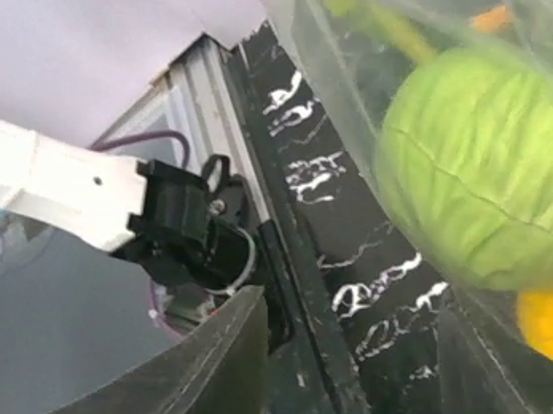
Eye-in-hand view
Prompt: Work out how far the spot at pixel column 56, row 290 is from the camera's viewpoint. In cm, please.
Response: approximately 85.1 cm

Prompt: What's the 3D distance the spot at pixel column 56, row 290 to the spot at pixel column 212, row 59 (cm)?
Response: approximately 33.0 cm

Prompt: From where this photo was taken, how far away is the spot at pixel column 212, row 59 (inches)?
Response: approximately 33.0 in

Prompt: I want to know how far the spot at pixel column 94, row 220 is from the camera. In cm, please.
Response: approximately 52.8 cm

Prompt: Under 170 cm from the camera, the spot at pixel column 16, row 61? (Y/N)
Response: Y

